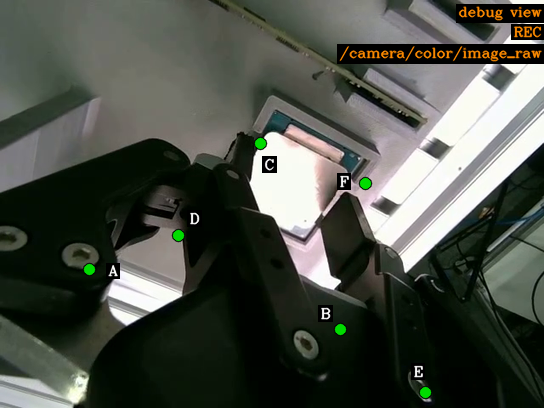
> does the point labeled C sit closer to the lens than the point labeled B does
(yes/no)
no
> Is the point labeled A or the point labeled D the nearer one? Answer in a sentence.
Between the point labeled A and the point labeled D, the one that comes first in depth is the point labeled A.
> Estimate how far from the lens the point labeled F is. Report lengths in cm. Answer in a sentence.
Seen from the camera, the point labeled F lies at a depth of 17.2 centimeters.
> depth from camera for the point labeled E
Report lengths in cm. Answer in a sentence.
From the viewpoint of this photo, the point labeled E is 6.8 centimeters away.
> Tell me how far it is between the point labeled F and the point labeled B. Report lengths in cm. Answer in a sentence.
The Euclidean distance from the point labeled F to the point labeled B measures 10.4 centimeters.
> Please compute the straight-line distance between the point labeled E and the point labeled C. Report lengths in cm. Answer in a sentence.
The real-world distance between the point labeled E and the point labeled C is approximately 10.8 centimeters.
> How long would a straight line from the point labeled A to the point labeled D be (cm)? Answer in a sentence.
The point labeled A and the point labeled D are 13.3 centimeters apart.
